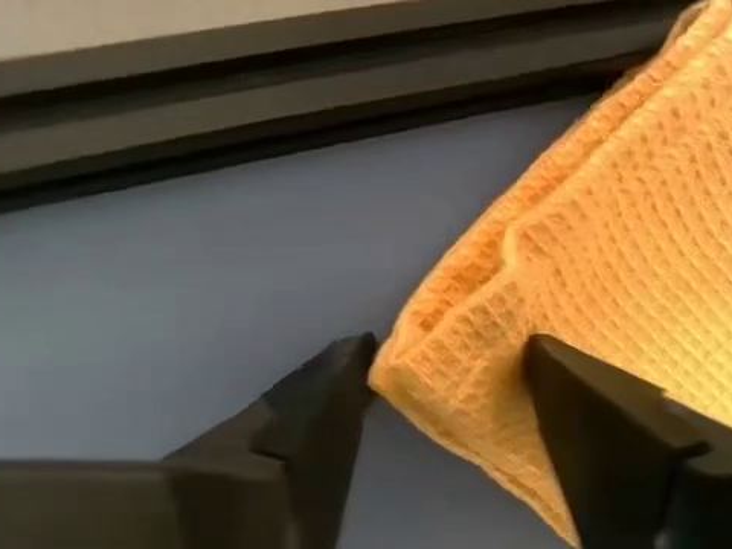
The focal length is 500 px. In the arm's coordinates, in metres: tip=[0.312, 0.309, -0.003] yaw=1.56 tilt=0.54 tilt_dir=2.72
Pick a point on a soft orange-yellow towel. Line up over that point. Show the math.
Soft orange-yellow towel: pixel (677, 244)
Where the gripper would land: (444, 365)
Offset right in the picture ≈ 0.053 m
Offset up in the picture ≈ 0.027 m
Picture right, in the arm's axes = (cos(yaw), sin(yaw)) = (cos(1.56), sin(1.56)) = (0.011, 1.000)
Picture up, in the arm's axes = (-sin(yaw), cos(yaw)) = (-1.000, 0.011)
Move = offset right * picture right + offset up * picture up = 0.053 * (0.011, 1.000) + 0.027 * (-1.000, 0.011) = (-0.026, 0.053) m
New position = tip + move = (0.312, 0.309) + (-0.026, 0.053) = (0.286, 0.362) m
Distance to move = sqrt((-0.026)^2 + 0.053^2) = 0.059 m
Lined up already (within 0.02 m)? 0.059 >= 0.02, so no
